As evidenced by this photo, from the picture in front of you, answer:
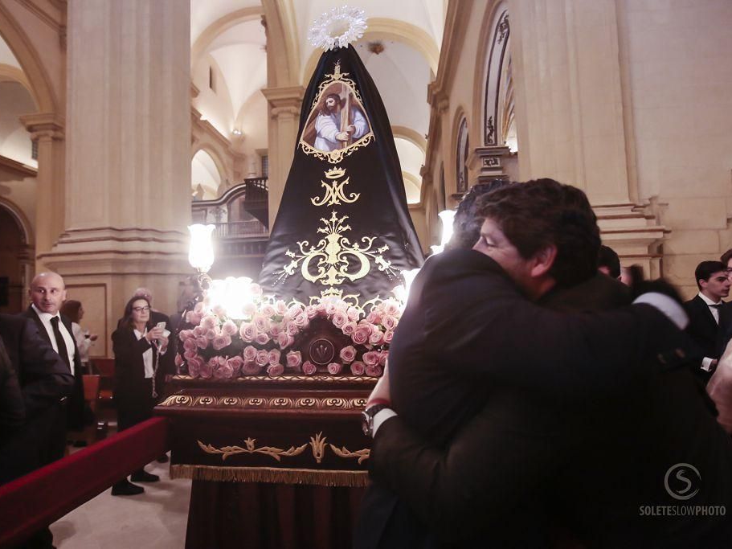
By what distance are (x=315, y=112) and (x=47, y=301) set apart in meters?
2.21

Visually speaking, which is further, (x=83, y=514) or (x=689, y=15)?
(x=689, y=15)

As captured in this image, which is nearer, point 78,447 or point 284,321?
point 284,321

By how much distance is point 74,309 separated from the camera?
492 centimetres

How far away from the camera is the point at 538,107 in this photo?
5034 millimetres

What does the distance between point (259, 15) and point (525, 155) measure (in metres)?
13.8

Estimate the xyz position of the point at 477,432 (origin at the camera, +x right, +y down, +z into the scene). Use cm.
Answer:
(21, 30, 93)

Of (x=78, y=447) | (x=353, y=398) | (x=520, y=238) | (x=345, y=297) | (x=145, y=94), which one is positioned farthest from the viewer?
(x=145, y=94)

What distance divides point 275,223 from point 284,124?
977 centimetres

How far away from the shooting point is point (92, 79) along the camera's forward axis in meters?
5.63

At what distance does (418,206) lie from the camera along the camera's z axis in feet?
86.4

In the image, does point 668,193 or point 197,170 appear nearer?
point 668,193

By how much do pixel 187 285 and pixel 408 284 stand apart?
337cm

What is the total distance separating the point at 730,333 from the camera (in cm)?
286

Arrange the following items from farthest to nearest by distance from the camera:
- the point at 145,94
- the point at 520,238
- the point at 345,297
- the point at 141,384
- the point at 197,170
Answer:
the point at 197,170
the point at 145,94
the point at 141,384
the point at 345,297
the point at 520,238

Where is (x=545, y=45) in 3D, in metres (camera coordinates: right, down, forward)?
(1.80, -2.30, 4.98)

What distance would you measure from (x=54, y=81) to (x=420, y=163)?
20740 millimetres

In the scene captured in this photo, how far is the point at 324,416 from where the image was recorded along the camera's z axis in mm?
2059

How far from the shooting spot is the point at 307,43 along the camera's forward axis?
13.0 meters

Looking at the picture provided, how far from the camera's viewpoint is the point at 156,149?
5.83m

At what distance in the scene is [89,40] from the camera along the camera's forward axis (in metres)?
5.65

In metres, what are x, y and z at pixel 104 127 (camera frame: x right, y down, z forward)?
(-3.05, -1.71, 5.59)

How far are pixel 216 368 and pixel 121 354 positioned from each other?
2103mm
